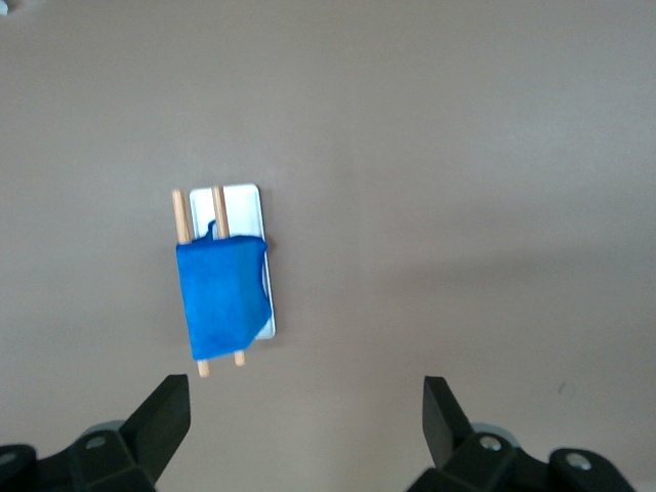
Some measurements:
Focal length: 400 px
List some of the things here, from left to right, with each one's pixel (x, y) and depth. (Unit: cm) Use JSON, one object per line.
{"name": "wooden stick", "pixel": [185, 235], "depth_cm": 49.0}
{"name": "wooden stick", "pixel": [222, 227], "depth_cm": 50.9}
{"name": "blue cloth", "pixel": [227, 304], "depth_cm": 51.4}
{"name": "white plastic tray", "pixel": [243, 204], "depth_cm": 60.3}

